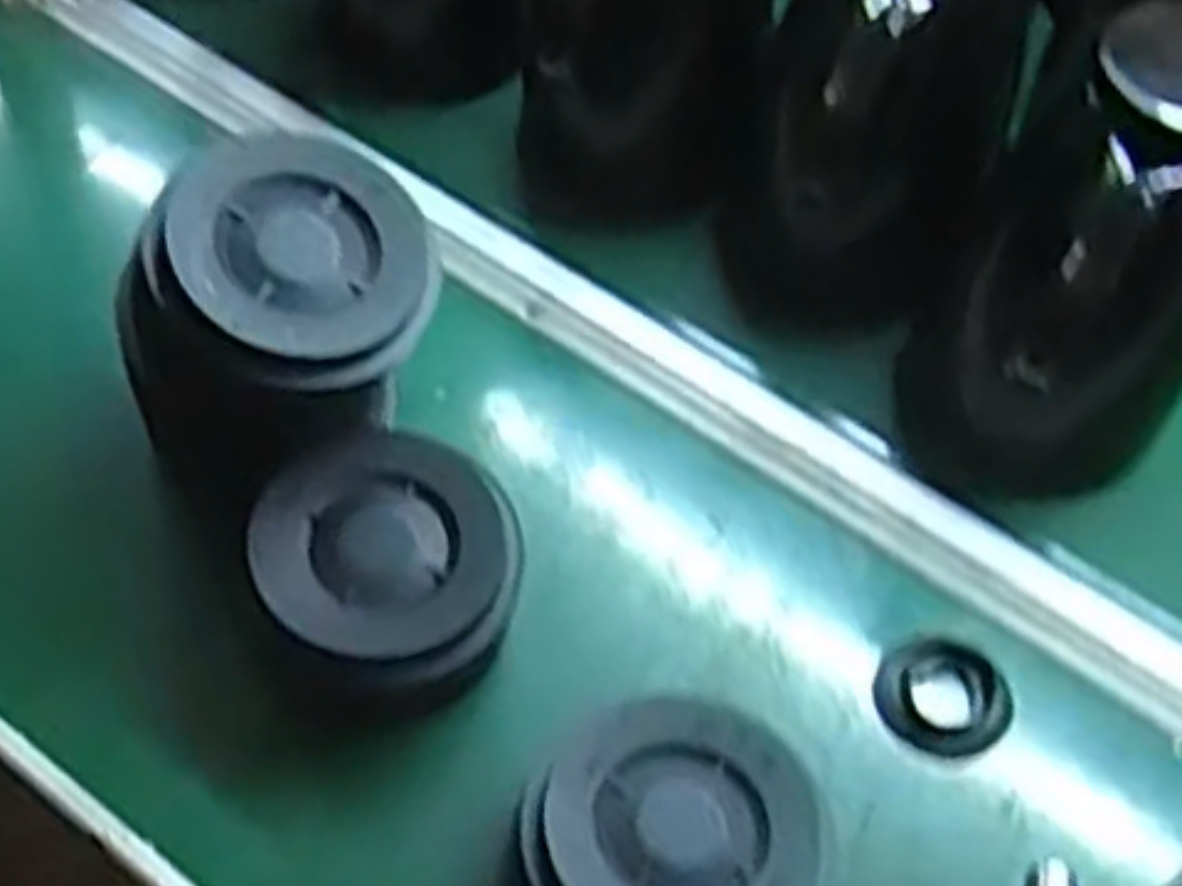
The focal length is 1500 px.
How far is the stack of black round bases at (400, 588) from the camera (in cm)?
68.9
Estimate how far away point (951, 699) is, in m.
0.670
